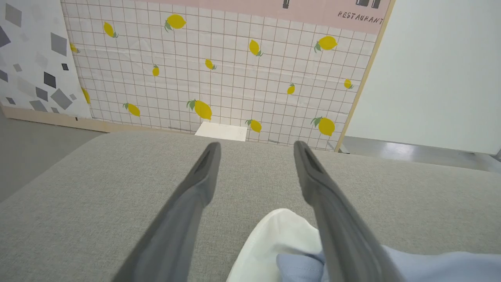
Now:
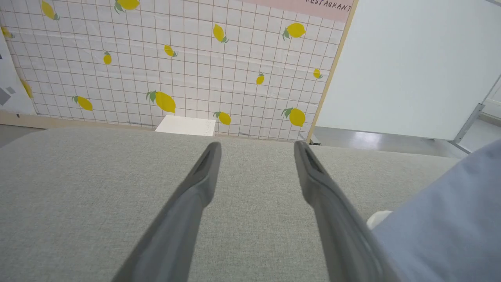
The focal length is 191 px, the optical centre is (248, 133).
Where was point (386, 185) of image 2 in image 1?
[419, 193]
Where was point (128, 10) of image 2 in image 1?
[176, 29]
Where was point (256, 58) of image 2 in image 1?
[288, 70]
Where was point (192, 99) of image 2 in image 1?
[227, 108]
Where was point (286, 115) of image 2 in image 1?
[315, 124]
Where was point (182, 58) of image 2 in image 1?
[221, 70]
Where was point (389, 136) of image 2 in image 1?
[423, 148]
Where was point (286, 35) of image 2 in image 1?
[318, 48]
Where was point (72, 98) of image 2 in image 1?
[124, 104]
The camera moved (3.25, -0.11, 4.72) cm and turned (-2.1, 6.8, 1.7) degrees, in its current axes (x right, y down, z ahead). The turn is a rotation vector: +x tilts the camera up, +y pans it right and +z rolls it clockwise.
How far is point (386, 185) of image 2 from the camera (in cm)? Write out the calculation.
Same point in image 1: (419, 193)
Lens distortion: too large to triangulate
Depth by eye: about 31.1 cm
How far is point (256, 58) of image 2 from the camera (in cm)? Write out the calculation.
Same point in image 1: (288, 70)
Lens distortion: small
With the camera's turn undone = (288, 70) rotated by (2.1, -6.8, -1.7) degrees = (263, 62)
Shift in x = 263 - 256 = 7 px, too small to triangulate
Depth by eye: about 75.5 cm
